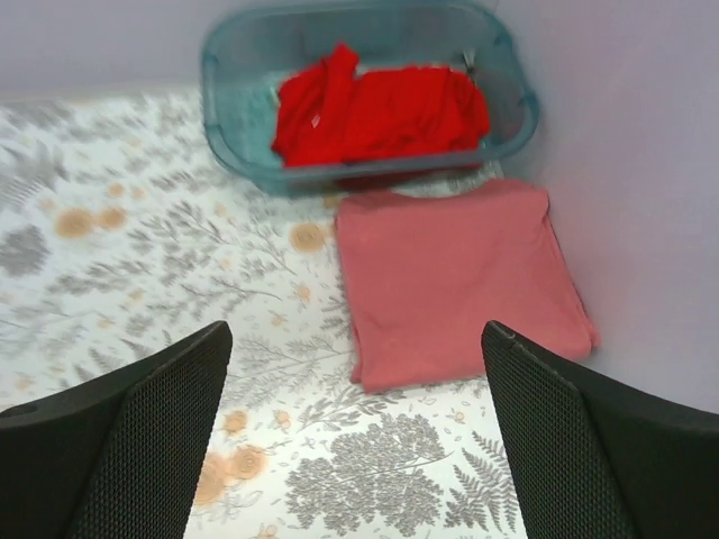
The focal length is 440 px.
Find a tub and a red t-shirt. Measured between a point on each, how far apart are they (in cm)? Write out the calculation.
Tub: at (371, 27), depth ≈ 56.1 cm
Red t-shirt: at (382, 112), depth ≈ 52.3 cm
Difference in the image plane ≈ 12.5 cm
Depth difference = 56.1 − 52.3 = 3.8 cm
Distance = √(difference in the image plane² + depth difference²) = √(12.5² + 3.8²) = 13.1 cm
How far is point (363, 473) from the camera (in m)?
0.414
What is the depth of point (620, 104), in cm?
38.7
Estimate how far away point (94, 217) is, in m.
0.497
